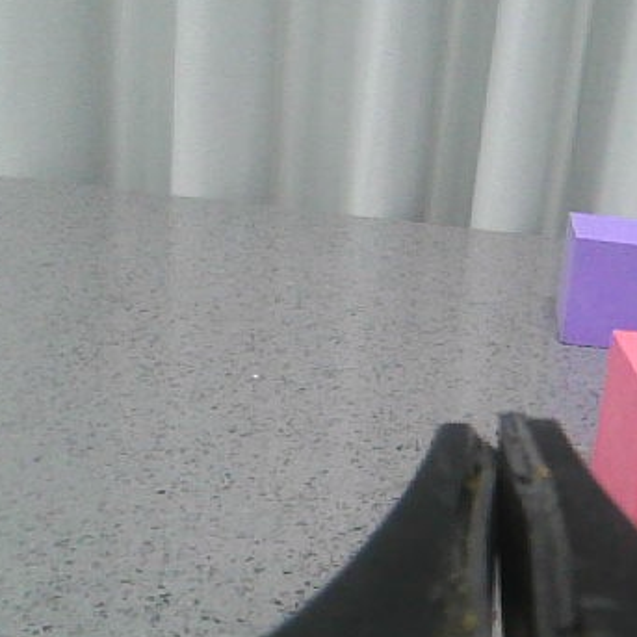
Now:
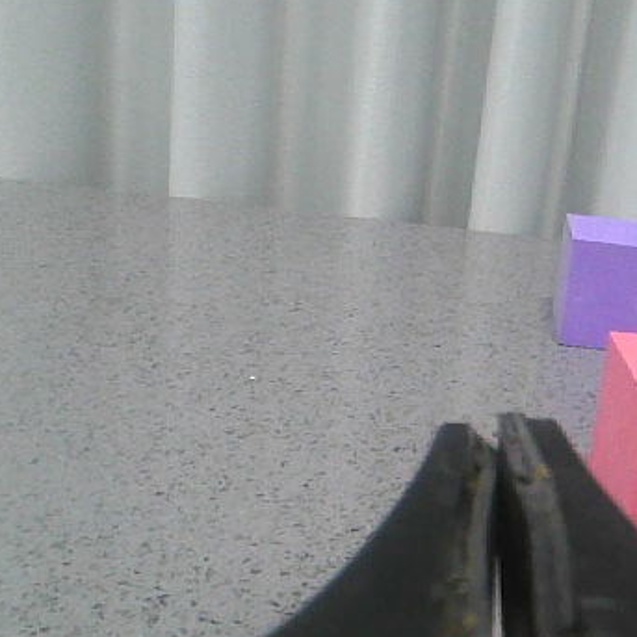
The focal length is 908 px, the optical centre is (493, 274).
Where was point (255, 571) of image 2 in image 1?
[258, 569]
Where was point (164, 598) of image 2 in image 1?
[167, 597]
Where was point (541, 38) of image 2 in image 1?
[543, 36]
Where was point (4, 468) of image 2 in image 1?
[6, 467]
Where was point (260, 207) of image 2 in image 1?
[262, 205]
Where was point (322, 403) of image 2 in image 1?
[324, 402]
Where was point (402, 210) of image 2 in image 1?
[403, 209]
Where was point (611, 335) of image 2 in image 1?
[614, 333]
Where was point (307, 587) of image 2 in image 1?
[310, 586]
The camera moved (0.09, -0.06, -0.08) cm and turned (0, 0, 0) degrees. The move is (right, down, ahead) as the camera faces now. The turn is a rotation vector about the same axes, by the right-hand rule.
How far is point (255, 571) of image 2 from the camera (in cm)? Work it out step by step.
Match in image 1: (258, 569)
Lens distortion: small
Without the rotation = (258, 569) rotated by (0, 0, 0) degrees = (258, 569)
Parallax in x = 258 - 255 = 3 px, too small to triangulate
Depth ~ 27.7 cm
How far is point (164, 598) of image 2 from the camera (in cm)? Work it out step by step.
Match in image 1: (167, 597)
Lens distortion: small
Without the rotation = (167, 597) rotated by (0, 0, 0) degrees = (167, 597)
Parallax in x = 167 - 164 = 3 px, too small to triangulate
Depth ~ 26.0 cm
